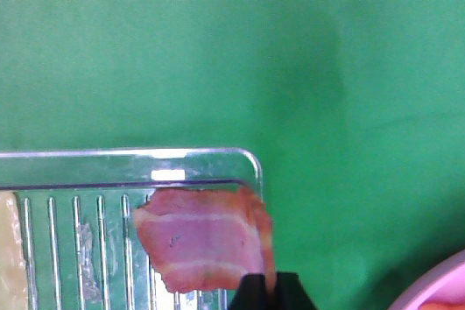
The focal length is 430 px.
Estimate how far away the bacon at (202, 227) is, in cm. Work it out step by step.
Physical size: about 4.7 cm
Edges: (201, 190), (206, 290)
Size in pixels = sqrt((206 - 201)^2 + (290 - 190)^2) = 100 px
Distance from the camera = focal length * physical size / size in pixels = 430 * 4.7 / 100 = 20.2 cm
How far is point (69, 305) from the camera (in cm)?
20.7
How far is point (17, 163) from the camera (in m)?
0.198
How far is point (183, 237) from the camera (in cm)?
20.0
